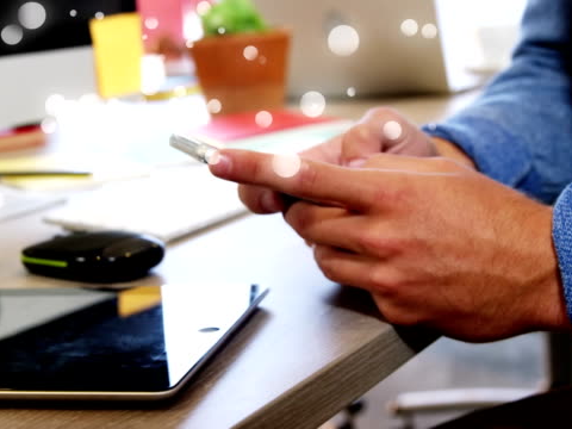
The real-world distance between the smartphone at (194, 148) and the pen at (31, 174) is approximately 0.39 m.
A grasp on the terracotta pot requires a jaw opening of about 0.10 m.
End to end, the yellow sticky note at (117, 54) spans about 0.09 m.
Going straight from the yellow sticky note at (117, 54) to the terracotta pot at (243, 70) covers 0.16 m.
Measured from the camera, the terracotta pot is 1.49 m away.
